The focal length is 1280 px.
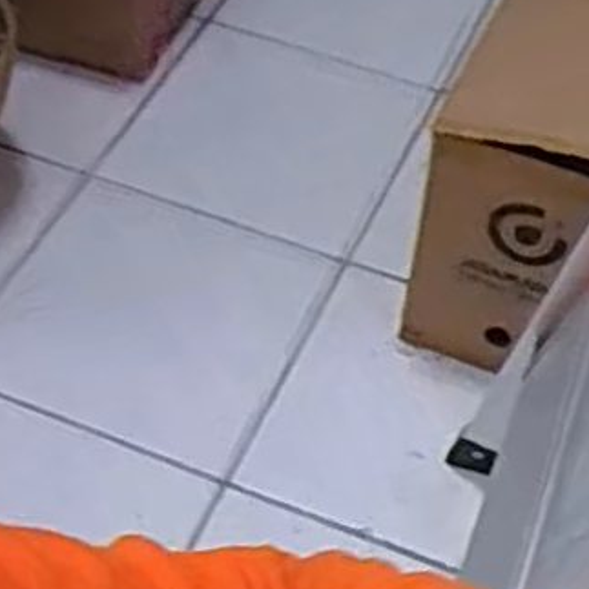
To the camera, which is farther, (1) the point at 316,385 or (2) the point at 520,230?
(1) the point at 316,385

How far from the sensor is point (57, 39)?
141.6cm

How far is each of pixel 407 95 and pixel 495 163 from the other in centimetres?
39.3

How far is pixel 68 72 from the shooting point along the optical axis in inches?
56.67

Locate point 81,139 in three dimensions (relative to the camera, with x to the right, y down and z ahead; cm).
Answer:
(-24.0, -17.4, 145.0)

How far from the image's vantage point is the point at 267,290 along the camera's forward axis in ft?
4.35

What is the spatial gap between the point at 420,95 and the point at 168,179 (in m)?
0.29

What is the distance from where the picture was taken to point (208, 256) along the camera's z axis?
1.35 meters

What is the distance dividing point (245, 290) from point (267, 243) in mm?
56

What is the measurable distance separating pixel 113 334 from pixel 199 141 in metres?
0.25

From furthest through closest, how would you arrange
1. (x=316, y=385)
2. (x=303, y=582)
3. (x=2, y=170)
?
(x=2, y=170), (x=316, y=385), (x=303, y=582)

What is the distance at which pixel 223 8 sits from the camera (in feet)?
4.83

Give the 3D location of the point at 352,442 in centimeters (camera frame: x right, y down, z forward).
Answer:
(5.5, 13.8, 119.5)

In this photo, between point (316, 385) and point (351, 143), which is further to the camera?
point (351, 143)

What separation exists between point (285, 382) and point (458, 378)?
7.13 inches

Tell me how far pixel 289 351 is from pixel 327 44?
41.2 cm

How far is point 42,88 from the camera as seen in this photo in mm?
1433

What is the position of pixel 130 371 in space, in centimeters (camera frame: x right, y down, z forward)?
(-16.5, 7.7, 128.7)

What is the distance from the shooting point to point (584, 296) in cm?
91.7

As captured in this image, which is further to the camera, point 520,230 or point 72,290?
point 72,290

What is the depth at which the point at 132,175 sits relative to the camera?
4.526 ft

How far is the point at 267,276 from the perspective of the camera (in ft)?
4.37

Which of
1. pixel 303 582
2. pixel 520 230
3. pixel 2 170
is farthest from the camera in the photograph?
pixel 2 170
